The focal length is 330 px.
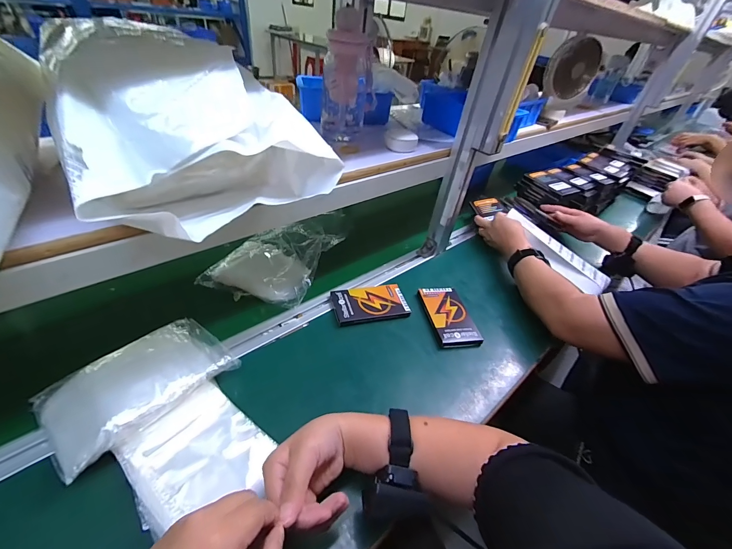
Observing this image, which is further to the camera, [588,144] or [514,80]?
[588,144]

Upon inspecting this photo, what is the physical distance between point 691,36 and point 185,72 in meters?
1.534

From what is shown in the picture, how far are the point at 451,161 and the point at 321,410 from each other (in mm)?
508

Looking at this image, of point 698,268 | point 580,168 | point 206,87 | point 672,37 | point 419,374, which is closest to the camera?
point 206,87

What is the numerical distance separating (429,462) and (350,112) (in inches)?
21.57

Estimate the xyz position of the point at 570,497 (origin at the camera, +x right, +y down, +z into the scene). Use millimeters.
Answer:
(184, 201, 293)

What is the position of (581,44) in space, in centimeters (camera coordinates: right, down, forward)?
(54.7, -58.4, 82.6)

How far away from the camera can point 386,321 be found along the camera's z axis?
578mm

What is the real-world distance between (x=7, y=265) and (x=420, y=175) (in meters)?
0.598

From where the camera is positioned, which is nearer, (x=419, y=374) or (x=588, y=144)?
(x=419, y=374)

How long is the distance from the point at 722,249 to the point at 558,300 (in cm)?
64.9

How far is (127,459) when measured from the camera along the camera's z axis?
0.351 metres

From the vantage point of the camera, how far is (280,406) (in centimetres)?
43.4

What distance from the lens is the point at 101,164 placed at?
257 mm

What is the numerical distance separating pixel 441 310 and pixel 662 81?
133.0 centimetres

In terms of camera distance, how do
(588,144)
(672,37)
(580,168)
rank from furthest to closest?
(588,144)
(672,37)
(580,168)

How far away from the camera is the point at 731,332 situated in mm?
394

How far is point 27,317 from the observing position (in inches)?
25.93

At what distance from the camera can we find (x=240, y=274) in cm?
58.1

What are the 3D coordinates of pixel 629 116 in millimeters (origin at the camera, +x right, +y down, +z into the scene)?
(1044, -624, 1287)

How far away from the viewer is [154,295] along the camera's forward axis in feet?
2.675

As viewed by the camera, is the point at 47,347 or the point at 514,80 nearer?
the point at 514,80

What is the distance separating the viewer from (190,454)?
0.368 meters
